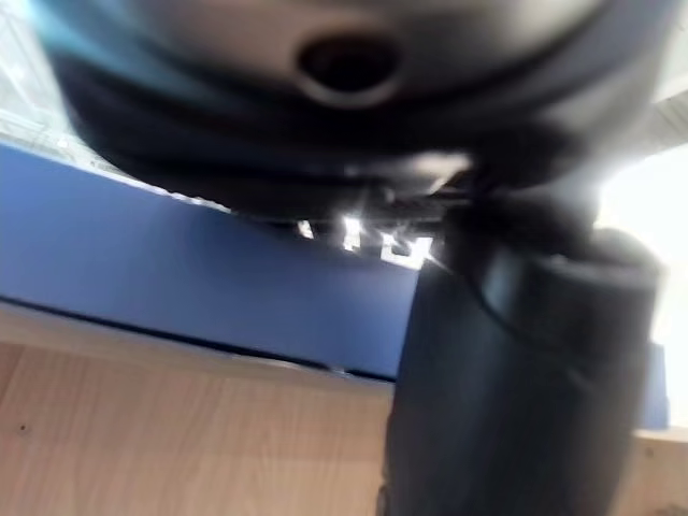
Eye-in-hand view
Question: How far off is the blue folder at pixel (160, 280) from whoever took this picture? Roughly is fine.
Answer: 58 mm

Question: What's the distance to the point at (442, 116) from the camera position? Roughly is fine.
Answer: 44 mm

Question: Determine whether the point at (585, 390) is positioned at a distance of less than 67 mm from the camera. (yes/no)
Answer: Yes

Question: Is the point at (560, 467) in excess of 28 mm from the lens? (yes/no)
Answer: Yes

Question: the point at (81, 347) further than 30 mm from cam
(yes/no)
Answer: Yes

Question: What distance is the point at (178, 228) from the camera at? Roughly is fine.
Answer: 61 mm

